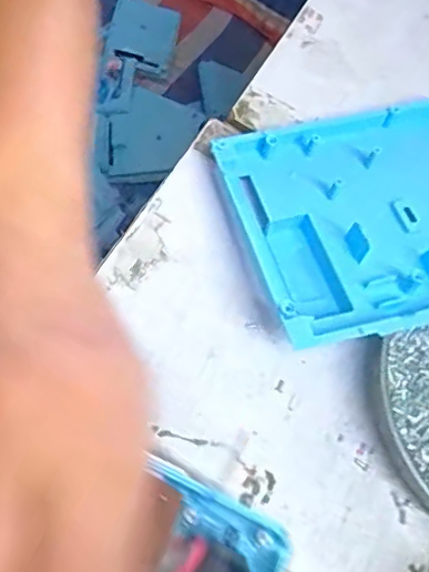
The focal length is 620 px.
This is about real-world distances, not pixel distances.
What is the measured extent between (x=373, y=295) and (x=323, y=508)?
104 mm

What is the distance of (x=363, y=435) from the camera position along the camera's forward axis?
13.60 inches

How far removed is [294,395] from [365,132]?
161 mm

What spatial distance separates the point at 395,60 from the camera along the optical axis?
0.42 metres

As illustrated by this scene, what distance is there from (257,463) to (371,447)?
0.192 feet

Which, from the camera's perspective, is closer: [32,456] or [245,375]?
[32,456]

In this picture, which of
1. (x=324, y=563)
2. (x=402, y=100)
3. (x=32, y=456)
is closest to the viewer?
(x=32, y=456)

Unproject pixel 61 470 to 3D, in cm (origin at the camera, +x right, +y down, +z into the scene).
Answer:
(-3.8, 4.3, 15.9)

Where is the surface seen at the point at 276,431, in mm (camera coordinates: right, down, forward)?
(28, 69, 339)

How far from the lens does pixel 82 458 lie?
163mm

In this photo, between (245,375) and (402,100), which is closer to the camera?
(245,375)

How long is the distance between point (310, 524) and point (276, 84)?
245 mm

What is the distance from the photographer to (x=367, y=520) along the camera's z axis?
1.102 feet

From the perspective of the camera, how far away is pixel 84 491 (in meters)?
0.16

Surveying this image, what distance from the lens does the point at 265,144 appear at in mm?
367

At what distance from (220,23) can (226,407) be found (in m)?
1.12

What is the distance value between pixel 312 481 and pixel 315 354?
0.197 ft

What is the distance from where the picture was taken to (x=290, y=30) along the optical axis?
41.1 cm

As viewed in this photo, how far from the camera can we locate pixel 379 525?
1.103 ft

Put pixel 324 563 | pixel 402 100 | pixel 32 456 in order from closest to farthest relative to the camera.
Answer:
pixel 32 456 → pixel 324 563 → pixel 402 100

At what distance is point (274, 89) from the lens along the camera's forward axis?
0.39 m

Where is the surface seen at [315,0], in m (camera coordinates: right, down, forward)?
(0.071, -0.200, 0.422)
